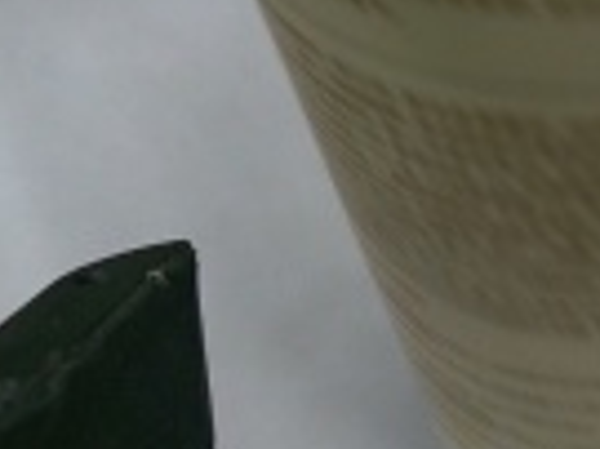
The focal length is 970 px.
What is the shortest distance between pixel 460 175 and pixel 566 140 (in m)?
0.013

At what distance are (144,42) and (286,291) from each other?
0.304 feet

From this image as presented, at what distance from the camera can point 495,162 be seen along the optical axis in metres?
0.086

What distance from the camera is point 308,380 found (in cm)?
21.2

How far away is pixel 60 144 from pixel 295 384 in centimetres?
9.6

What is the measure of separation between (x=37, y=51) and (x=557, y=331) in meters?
0.213

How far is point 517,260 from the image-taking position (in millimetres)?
98

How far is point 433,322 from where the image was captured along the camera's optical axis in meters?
0.122

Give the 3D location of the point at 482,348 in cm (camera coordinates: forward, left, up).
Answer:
(11.9, -2.3, -1.6)

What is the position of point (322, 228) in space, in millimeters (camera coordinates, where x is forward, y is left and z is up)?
(231, -6, -1)

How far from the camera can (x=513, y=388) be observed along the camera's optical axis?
12.5 cm

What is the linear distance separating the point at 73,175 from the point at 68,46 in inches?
1.78

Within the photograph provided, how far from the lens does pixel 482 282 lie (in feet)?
0.342

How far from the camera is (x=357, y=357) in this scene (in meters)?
0.211

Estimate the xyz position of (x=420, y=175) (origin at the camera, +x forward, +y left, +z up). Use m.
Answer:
(0.094, -0.012, 0.005)

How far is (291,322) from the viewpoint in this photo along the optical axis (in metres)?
0.220

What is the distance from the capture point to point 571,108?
0.077 metres

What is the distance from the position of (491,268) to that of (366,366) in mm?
112
